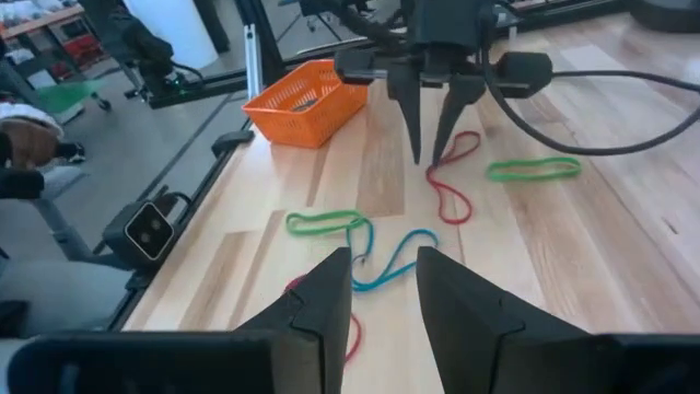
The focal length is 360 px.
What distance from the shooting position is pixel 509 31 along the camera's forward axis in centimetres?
55.7

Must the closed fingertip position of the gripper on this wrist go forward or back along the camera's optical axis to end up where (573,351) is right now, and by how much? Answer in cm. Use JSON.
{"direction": "back", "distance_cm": 6.6}

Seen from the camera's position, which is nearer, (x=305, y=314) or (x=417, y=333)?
(x=305, y=314)

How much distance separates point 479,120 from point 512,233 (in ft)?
0.578

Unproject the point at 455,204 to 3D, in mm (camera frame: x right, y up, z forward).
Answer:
(90, -3, 306)

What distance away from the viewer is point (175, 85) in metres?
0.709

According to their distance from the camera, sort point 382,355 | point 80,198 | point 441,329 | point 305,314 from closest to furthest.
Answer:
point 305,314
point 441,329
point 382,355
point 80,198

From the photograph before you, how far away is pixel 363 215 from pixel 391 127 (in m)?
0.156

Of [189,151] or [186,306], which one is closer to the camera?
[186,306]

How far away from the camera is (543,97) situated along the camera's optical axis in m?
0.406

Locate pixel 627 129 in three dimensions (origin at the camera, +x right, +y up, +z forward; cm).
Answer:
(25.7, 6.6, 32.8)

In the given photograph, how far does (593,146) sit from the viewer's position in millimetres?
322

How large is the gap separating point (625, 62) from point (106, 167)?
127.32 inches

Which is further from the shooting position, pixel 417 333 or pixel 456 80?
pixel 456 80

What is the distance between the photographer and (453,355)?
7.9cm

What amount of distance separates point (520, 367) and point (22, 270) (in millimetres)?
1018

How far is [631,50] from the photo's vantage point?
440 millimetres

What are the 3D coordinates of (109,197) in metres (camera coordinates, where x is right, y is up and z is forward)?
(-1.619, 0.017, 2.363)

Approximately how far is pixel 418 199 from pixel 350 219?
64 millimetres

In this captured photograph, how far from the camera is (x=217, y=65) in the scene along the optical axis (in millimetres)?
3890

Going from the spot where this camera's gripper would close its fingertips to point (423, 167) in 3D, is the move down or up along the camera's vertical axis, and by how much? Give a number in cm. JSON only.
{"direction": "up", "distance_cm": 5.1}

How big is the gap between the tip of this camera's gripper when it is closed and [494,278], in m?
0.162

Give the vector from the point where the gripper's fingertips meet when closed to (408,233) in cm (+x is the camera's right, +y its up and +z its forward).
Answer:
(3.6, -0.9, 18.2)

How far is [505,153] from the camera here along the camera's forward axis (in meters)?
0.343

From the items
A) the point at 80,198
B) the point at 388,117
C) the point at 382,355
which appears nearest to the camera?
the point at 382,355

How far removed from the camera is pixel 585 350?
0.134 feet

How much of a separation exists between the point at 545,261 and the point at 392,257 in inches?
4.21
